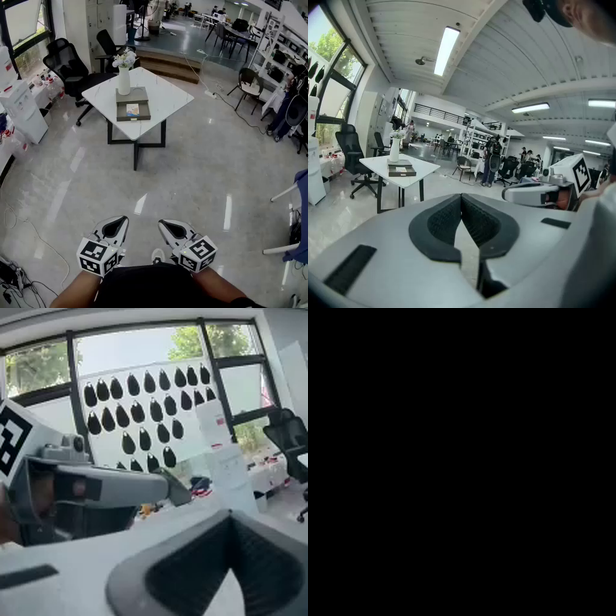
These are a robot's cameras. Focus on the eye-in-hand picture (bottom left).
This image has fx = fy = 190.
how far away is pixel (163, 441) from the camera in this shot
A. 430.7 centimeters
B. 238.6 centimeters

B.

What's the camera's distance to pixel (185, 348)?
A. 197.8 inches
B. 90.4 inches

B.

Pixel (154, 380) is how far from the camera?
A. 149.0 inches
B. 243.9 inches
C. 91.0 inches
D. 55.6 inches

C.

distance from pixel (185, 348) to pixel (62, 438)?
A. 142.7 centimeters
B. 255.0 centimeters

B.

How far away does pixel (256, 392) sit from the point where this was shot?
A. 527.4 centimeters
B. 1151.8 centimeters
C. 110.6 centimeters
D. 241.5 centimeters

D.

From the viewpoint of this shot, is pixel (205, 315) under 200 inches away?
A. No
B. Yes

B.

